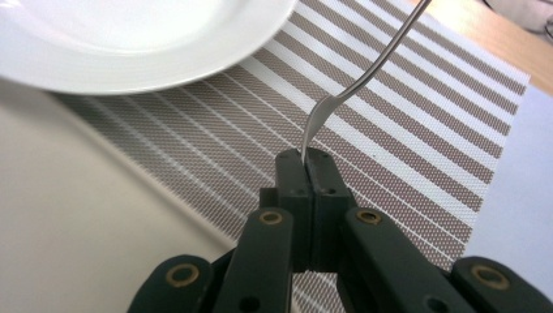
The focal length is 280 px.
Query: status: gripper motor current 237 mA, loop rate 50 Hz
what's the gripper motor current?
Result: 237 mA
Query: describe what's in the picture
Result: A black gripper is holding a thin metal utensil over a brown and white striped placemat, with part of a white plate at the upper left.
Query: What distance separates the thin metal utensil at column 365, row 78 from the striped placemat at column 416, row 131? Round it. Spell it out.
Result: Five centimetres
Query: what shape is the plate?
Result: It's round, with a smooth curved rim.
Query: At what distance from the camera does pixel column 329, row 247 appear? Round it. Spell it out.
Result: Eight centimetres
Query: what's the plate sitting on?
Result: a striped placemat
